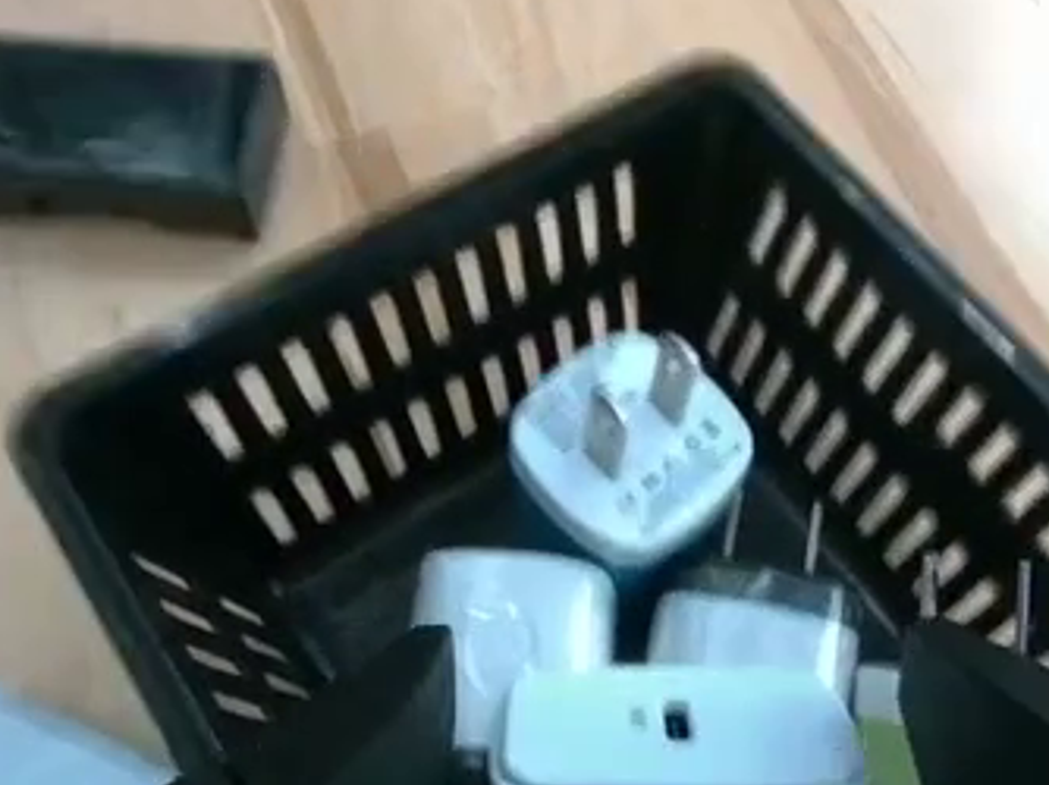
Which way should I slide the picture under the crop box to centre the basket at 268,453, right or left? -> right
To set a cup down right next to the basket at 268,453, which side of the image should it go on, left or right? -> left
